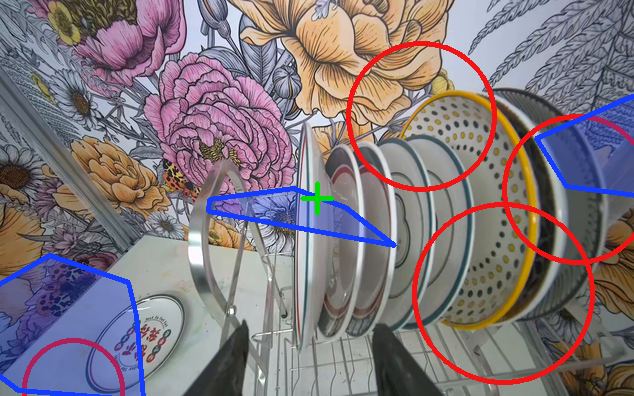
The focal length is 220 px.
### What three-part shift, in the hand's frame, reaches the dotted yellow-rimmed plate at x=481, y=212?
14.0 centimeters to the right, 0.5 centimeters up, 9.6 centimeters forward

